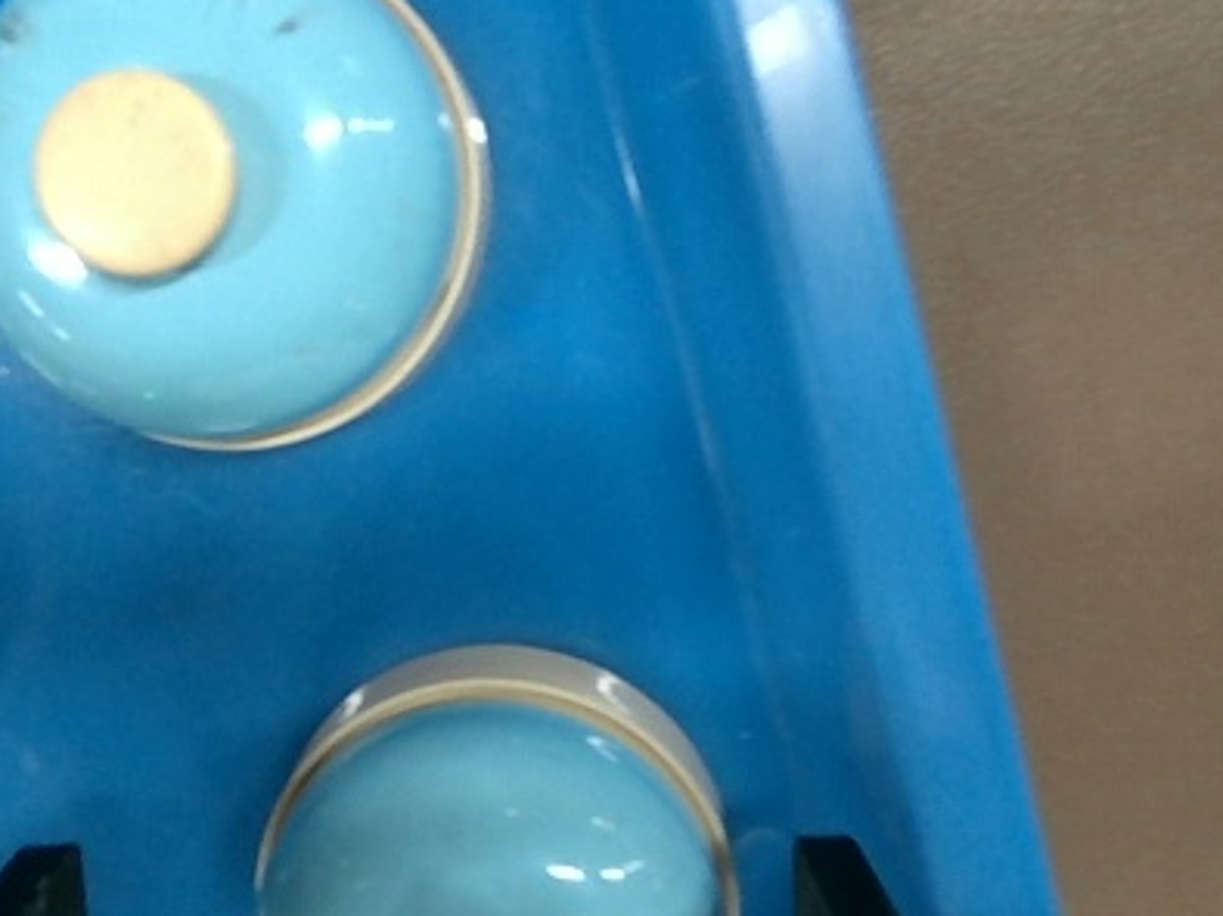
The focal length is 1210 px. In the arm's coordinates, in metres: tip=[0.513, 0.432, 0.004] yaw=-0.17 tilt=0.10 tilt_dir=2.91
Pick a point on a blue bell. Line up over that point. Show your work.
Blue bell: pixel (498, 902)
Spot straight below the gripper: (440, 861)
Offset right in the picture ≈ 0.011 m
Offset up in the picture ≈ 0.010 m (measured parallel to the ground, though from here the point appears below the landing spot)
Picture right, in the arm's axes = (cos(yaw), sin(yaw)) = (cos(-0.17), sin(-0.17)) = (0.986, -0.169)
Picture up, in the arm's axes = (-sin(yaw), cos(yaw)) = (0.169, 0.986)
Move = offset right · picture right + offset up · picture up = 0.011 · (0.986, -0.169) + 0.010 · (0.169, 0.986) = (0.013, 0.008) m
New position = tip + move = (0.513, 0.432) + (0.013, 0.008) = (0.526, 0.440) m
Distance to move = √(0.013² + 0.008²) = 0.015 m
Lined up before the move (within 0.02 m)? 0.015 < 0.02, so yes
